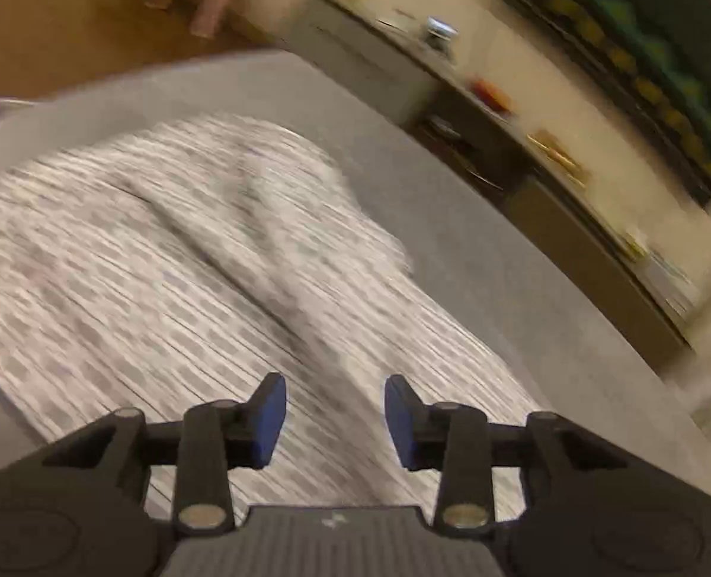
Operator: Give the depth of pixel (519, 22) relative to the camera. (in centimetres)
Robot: Around 149.1 centimetres.
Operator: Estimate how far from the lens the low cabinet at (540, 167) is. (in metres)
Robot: 1.526 metres, roughly.
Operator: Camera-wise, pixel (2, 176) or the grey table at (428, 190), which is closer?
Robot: That would be pixel (2, 176).
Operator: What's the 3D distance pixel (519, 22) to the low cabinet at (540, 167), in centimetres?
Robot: I get 62.7 centimetres.
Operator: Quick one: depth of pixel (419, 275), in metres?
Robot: 0.412 metres or so.
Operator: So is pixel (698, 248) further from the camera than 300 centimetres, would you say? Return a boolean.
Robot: false
